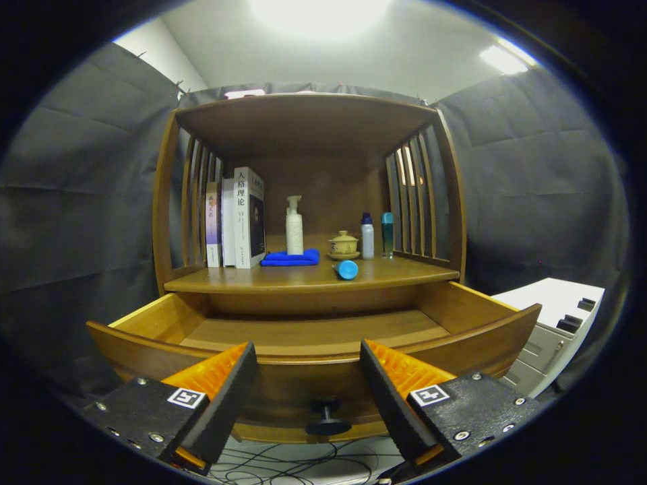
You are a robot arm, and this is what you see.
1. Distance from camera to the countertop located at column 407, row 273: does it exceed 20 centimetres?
Yes.
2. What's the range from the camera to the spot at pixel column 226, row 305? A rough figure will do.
Around 42 centimetres.
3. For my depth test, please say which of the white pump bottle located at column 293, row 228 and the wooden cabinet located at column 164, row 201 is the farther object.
The white pump bottle.
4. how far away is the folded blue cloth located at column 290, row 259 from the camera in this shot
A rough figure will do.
Around 50 centimetres.
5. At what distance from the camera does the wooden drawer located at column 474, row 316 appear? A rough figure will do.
Around 26 centimetres.
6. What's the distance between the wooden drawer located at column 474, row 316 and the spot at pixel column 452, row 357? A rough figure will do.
Around 16 centimetres.
